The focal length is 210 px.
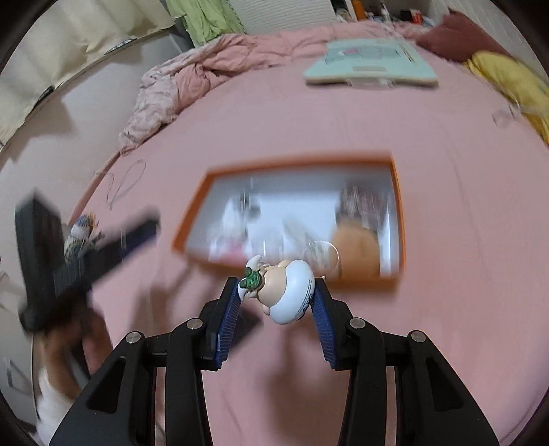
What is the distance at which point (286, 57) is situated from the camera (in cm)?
74.2

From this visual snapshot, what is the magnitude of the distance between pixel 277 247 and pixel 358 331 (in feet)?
0.614

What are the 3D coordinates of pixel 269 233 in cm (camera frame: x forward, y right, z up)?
(26.9, -0.5, -0.4)

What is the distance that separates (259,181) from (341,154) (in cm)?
13.6

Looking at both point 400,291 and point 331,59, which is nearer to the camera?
point 400,291

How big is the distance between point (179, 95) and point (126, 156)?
15.13 inches

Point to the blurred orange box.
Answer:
(398, 206)

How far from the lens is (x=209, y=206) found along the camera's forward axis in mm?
308

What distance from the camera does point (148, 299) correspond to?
28.4 centimetres

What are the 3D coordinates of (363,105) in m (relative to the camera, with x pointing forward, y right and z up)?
(0.357, 0.189, 0.261)

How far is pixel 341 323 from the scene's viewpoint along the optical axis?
0.256 ft

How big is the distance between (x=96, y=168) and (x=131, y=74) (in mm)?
659

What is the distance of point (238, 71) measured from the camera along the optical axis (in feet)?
2.806

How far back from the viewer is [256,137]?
415mm

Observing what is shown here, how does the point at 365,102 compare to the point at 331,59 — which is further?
the point at 331,59

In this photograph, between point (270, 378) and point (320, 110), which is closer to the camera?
point (270, 378)

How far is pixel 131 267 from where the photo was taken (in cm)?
34.4

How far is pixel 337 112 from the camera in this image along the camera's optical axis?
1.208ft
